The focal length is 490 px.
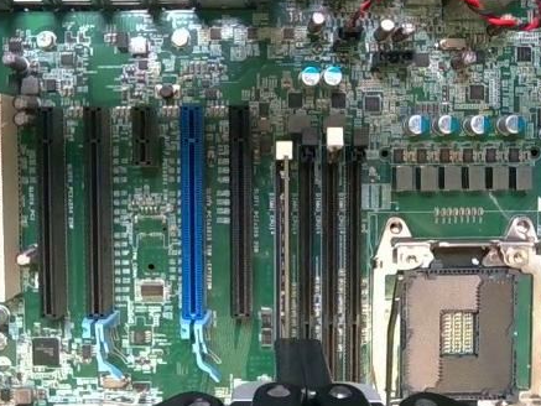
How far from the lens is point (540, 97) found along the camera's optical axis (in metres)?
0.212

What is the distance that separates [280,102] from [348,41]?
3.9 cm

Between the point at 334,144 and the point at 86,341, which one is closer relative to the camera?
the point at 334,144

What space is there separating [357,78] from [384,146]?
3.2cm

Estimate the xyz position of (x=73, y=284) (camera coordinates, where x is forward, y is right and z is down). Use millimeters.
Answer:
(214, -86, 35)

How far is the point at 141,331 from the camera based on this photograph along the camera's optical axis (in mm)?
217

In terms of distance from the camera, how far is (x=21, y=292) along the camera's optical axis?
214mm

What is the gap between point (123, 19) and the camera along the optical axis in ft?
0.673

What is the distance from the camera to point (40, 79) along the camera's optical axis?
20.6 centimetres

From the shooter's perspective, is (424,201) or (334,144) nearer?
(334,144)

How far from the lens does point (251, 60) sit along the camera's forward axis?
20.8cm

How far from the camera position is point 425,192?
0.215 m

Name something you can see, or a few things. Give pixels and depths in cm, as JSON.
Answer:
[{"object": "processor socket", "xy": [459, 331], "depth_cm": 22.1}, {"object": "ram", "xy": [282, 241], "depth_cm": 21.4}]

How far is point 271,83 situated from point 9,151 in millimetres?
114

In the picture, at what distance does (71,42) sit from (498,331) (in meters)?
0.226

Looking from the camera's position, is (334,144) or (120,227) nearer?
(334,144)

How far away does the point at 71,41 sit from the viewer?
0.673ft

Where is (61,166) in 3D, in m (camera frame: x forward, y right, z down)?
(0.207, -0.090, -0.016)
